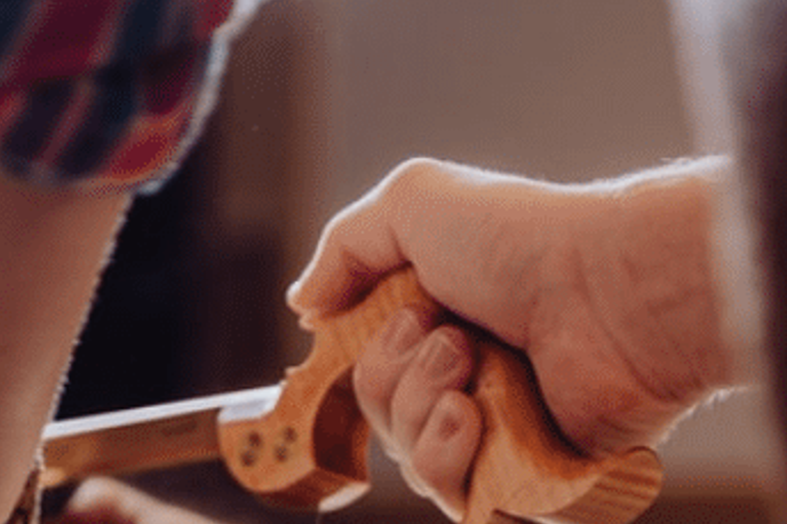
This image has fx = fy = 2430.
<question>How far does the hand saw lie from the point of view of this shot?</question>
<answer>713 millimeters</answer>
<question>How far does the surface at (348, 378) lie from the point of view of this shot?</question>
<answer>707 millimeters</answer>
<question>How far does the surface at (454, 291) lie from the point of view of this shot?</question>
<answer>689 millimeters</answer>
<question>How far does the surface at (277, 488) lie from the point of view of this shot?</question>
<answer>713 millimeters</answer>
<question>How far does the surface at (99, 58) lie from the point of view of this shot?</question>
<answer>523 millimeters</answer>
